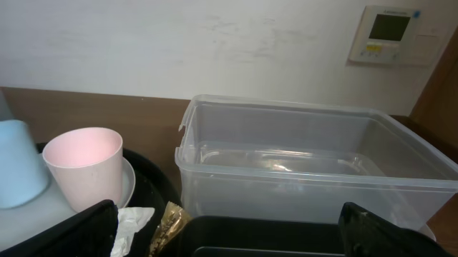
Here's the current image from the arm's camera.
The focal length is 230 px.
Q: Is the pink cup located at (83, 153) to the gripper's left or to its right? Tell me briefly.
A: Going by the photo, left.
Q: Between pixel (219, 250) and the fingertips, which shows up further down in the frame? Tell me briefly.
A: Pixel (219, 250) is further down in the frame.
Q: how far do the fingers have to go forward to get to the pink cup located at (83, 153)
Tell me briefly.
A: 7.2 inches more.
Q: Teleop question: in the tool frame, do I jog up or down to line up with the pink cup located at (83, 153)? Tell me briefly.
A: Shift down.
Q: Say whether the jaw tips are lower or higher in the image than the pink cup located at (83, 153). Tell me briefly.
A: The jaw tips are lower in the image.
